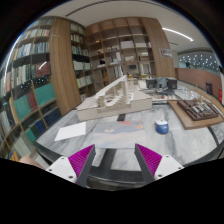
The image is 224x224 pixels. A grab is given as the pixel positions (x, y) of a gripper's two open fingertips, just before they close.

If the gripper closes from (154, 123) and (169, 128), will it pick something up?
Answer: Yes

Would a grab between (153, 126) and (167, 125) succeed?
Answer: Yes

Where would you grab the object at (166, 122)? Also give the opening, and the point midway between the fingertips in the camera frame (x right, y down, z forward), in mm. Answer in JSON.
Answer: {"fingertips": [[153, 129], [168, 127]], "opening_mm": 83, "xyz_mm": [242, 82, 373]}

